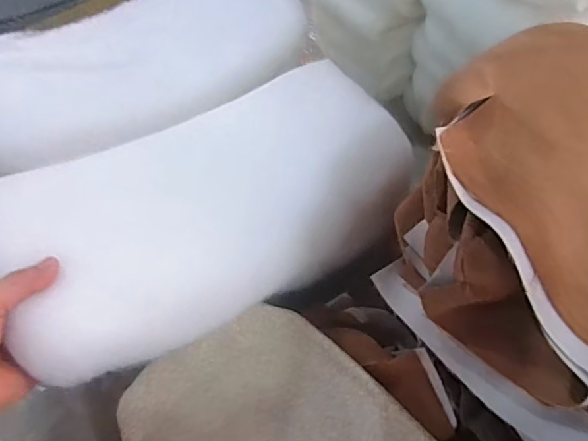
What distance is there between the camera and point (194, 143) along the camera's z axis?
0.557 meters

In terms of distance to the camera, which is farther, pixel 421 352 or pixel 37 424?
pixel 37 424

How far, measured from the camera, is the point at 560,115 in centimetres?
44.0

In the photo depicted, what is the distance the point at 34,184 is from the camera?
1.594 ft

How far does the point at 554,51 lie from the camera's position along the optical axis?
468mm

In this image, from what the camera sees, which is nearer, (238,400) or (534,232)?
(534,232)

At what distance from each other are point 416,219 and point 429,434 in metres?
0.215

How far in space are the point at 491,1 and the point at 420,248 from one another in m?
0.313

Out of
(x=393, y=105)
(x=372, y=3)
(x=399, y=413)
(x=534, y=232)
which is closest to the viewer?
(x=534, y=232)

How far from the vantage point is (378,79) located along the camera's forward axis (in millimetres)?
829

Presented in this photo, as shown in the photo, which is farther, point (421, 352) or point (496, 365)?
point (421, 352)

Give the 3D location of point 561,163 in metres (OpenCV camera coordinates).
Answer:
(0.222, -0.047, 0.420)

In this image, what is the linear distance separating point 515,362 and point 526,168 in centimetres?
16.8

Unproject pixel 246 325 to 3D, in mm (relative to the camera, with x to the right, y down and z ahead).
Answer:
(-49, 109, 533)

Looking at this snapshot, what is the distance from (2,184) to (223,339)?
0.845 feet

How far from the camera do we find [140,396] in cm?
52.2

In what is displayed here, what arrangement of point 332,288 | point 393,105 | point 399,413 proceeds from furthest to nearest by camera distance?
point 393,105, point 332,288, point 399,413

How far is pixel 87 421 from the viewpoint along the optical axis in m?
0.643

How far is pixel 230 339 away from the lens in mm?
534

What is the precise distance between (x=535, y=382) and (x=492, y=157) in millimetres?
193

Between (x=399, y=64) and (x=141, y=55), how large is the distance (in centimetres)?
39.2

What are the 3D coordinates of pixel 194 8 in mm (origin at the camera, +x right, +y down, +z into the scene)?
(-142, -302, 734)

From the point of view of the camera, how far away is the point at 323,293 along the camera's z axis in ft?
1.875
